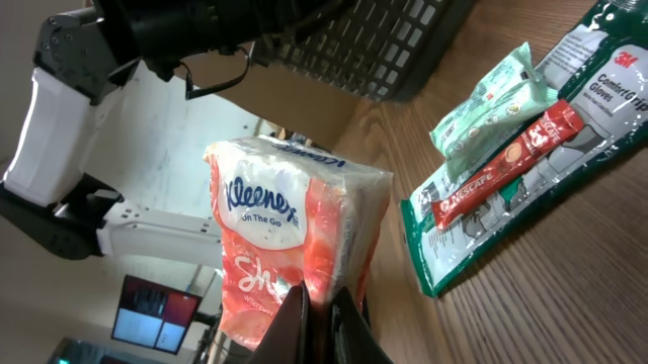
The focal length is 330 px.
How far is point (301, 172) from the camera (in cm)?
8.7
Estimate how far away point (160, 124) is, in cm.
282.4
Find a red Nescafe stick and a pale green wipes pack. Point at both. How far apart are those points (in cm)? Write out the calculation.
Red Nescafe stick: pixel (506, 163), depth ≈ 27.7 cm
Pale green wipes pack: pixel (491, 96), depth ≈ 30.5 cm
Difference in the image plane ≈ 6.4 cm
Depth difference = 30.5 - 27.7 = 2.8 cm
Total distance = √(difference in the image plane² + depth difference²) = √(6.4² + 2.8²) = 7.0 cm
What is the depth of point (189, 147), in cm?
292.2
